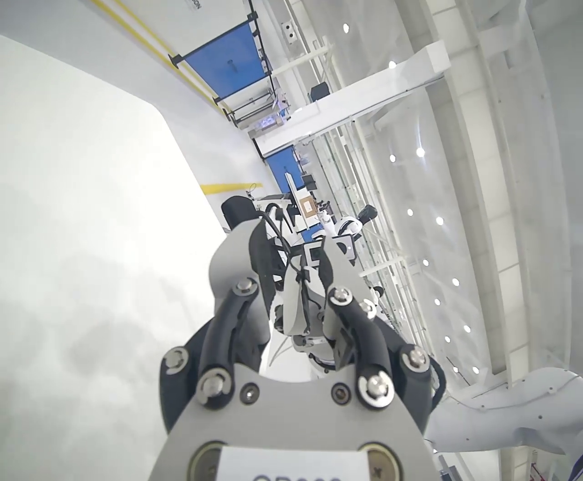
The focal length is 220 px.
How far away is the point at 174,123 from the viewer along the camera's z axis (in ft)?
6.74

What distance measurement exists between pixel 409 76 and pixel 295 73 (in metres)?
2.28

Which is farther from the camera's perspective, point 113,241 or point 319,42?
point 319,42

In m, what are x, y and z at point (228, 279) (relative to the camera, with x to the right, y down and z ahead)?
(-0.029, 0.017, 0.095)

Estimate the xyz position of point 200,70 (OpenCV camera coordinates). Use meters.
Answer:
(-1.253, -2.211, 2.710)

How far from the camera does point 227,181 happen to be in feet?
9.16

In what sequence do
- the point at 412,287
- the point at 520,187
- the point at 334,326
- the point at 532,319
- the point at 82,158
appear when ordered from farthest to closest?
the point at 412,287, the point at 532,319, the point at 520,187, the point at 82,158, the point at 334,326

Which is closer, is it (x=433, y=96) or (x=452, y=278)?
(x=433, y=96)

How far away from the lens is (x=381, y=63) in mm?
3905

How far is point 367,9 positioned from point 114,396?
5715 mm

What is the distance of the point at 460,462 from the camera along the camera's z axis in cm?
412.6

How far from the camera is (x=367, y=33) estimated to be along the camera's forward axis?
12.670 feet

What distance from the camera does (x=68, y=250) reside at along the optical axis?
0.620 ft

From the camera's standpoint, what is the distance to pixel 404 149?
4483mm

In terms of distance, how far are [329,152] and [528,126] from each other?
3748mm

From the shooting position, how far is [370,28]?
12.323 feet

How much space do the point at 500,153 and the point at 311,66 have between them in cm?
384.5

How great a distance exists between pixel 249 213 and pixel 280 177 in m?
4.24

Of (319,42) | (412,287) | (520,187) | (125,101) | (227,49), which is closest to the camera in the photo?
(125,101)

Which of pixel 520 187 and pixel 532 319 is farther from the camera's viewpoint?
pixel 532 319

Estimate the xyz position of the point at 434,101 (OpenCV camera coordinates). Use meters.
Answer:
(2.365, -2.396, 3.599)

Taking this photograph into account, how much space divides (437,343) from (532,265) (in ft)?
11.41

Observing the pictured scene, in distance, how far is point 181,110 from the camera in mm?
2308
